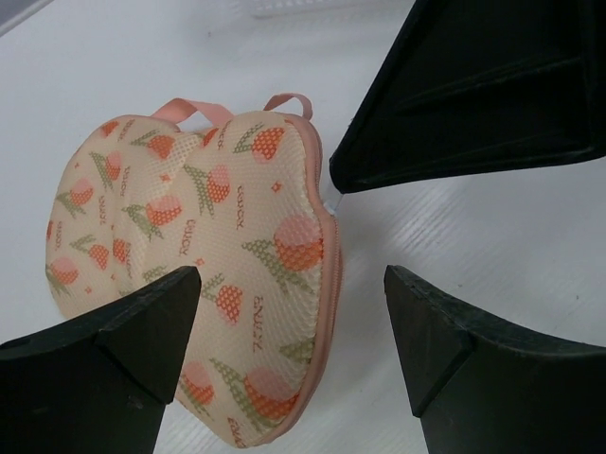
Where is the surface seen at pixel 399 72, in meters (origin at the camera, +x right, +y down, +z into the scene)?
(0.028, -0.047, 0.109)

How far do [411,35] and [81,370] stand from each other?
11.4 cm

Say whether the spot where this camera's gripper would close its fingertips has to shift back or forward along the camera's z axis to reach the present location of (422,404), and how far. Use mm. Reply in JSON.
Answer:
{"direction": "back", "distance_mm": 42}

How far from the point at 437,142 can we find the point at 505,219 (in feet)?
0.730

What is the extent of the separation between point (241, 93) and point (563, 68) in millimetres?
322

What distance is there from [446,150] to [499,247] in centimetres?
21.4

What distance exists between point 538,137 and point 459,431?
0.077 metres

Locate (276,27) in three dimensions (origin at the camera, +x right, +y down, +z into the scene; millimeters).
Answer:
(-31, -217, 390)

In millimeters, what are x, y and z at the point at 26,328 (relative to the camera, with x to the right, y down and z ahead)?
(-239, 83, 314)

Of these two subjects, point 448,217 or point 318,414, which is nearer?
point 318,414

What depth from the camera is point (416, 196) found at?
1.025ft

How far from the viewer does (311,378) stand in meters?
0.145

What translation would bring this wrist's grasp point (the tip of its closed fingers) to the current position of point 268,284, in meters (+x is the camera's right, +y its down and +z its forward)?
(-0.010, 0.005, 0.005)

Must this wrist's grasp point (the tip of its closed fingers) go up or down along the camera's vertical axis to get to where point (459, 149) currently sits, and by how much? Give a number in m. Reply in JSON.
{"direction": "up", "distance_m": 0.041}

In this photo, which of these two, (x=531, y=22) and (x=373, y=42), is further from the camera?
(x=373, y=42)

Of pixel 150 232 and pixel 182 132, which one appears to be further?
pixel 182 132

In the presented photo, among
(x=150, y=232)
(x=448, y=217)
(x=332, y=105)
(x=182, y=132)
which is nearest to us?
(x=150, y=232)

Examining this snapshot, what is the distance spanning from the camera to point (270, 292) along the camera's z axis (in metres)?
0.153

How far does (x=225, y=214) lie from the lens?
0.181m

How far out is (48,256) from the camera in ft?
0.956

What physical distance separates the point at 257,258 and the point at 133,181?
130mm

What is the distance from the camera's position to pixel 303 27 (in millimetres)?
385

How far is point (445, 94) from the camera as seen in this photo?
105mm

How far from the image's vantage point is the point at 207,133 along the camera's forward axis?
0.731 ft

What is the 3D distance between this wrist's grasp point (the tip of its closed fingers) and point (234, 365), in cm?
5.2

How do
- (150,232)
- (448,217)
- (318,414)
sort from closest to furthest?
(150,232)
(318,414)
(448,217)

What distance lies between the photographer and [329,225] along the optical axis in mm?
140
